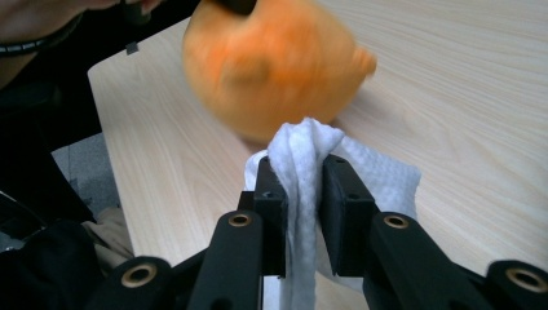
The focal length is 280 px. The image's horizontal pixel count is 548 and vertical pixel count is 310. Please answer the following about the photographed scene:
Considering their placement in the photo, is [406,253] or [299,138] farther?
[299,138]

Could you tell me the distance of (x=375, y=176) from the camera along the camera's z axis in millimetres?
98

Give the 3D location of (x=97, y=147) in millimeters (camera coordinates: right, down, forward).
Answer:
(-978, -39, 1551)

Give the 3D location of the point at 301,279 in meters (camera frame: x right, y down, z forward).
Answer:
(0.008, 0.036, 0.081)

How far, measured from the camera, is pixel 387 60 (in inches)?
11.79

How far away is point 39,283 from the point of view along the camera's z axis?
0.808 feet

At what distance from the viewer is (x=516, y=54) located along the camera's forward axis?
0.841ft

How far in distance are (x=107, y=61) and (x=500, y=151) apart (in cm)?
57.5

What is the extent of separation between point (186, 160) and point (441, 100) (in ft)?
0.781

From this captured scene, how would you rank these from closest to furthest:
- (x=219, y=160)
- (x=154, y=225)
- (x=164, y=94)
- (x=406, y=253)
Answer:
1. (x=406, y=253)
2. (x=154, y=225)
3. (x=219, y=160)
4. (x=164, y=94)

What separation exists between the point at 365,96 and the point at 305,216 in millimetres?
216

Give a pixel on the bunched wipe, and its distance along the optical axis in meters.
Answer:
(304, 160), 0.086 meters

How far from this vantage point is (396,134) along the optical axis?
23.0 centimetres

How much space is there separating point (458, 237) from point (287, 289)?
0.450 ft

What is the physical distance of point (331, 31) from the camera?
0.175 meters

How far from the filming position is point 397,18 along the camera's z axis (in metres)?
0.351

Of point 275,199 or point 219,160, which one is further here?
point 219,160

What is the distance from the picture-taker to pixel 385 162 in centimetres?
10.0
